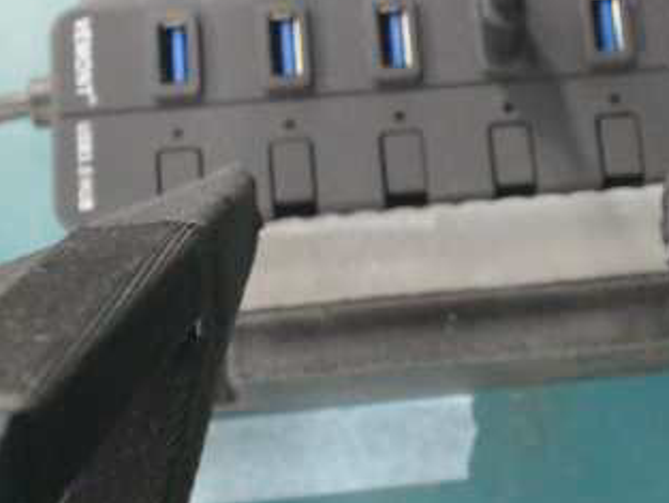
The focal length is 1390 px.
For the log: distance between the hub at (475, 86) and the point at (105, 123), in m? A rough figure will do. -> around 0.07 metres
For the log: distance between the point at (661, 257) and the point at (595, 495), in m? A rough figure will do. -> around 0.07 metres
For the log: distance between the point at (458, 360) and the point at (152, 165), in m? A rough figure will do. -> around 0.07 metres
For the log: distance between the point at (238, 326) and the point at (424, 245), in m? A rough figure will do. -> around 0.04 metres
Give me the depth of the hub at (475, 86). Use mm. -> around 265 millimetres
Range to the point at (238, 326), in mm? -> around 265 millimetres
